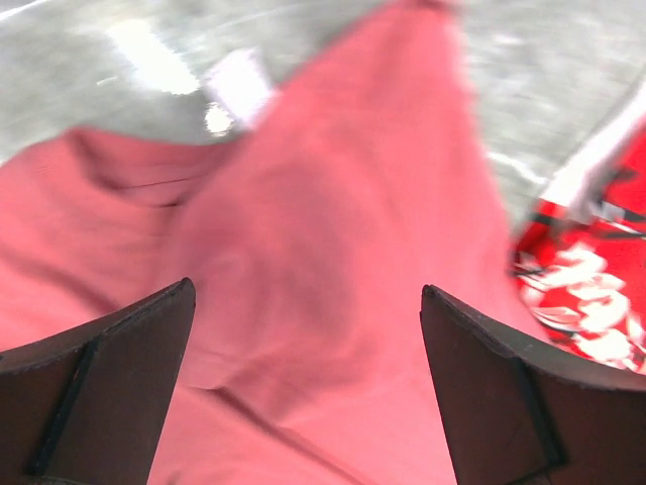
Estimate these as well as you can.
(1) Is the white label at column 236, row 83 left or right of the gripper, and by how much? Answer in centimetres. Roughly is fine. Reply in plain English.
Solution: Estimate: 4 cm left.
(2) Please estimate how far the white label at column 236, row 83 lies ahead of the gripper tips along its pointing axis. Answer in centimetres. Roughly is fine. Reply in plain English.
Solution: The white label at column 236, row 83: 12 cm.
(3) How far ahead, along the approach direction, is the cloth at column 310, row 227 from the gripper fingers? Answer in centimetres. Roughly is fine. Reply in plain English.
Solution: Close to 8 cm.
